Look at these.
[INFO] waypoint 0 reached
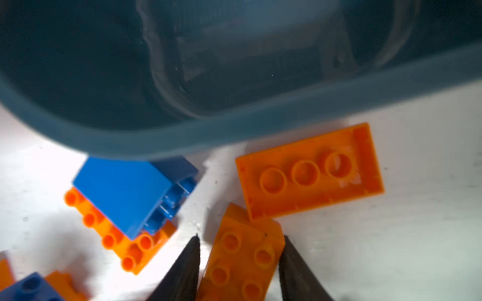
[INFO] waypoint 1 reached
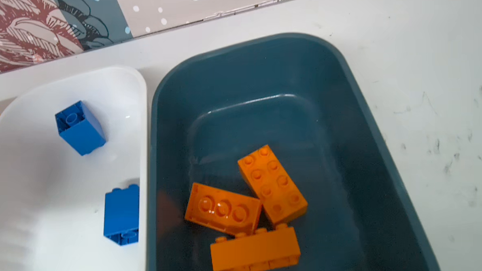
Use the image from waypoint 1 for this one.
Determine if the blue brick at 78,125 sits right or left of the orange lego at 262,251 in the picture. left
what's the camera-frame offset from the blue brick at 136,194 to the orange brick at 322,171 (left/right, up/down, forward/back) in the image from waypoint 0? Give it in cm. 8.5 centimeters right, then 0.9 centimeters up, then 0.9 centimeters forward
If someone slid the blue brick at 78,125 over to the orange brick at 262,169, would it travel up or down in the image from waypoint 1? down
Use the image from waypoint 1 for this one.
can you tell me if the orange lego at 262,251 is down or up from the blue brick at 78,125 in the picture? down
